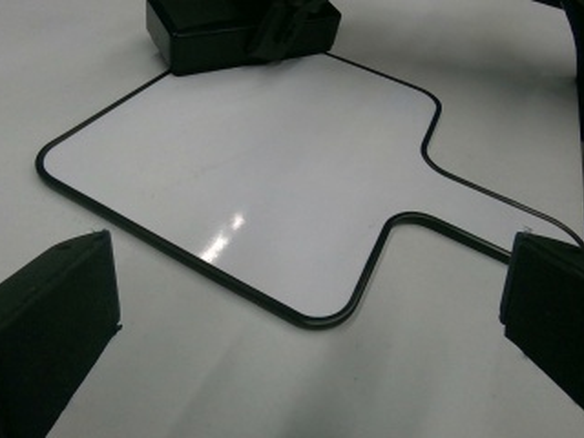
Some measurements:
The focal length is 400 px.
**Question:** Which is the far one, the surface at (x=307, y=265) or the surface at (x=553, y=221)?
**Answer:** The surface at (x=553, y=221)

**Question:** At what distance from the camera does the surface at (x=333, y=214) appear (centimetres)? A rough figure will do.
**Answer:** Approximately 19 centimeters

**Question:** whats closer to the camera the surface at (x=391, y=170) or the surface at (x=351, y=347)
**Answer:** The surface at (x=351, y=347)

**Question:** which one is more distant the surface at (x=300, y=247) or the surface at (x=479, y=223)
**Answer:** The surface at (x=479, y=223)

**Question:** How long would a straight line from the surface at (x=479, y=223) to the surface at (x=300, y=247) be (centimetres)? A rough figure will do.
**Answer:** Approximately 9 centimeters

